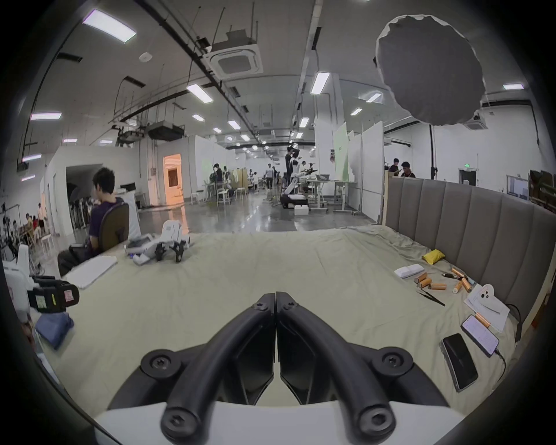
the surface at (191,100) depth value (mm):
4940
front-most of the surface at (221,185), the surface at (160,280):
surface at (160,280)
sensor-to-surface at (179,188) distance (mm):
6417
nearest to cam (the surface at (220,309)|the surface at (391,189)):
surface at (220,309)
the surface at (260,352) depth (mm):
72
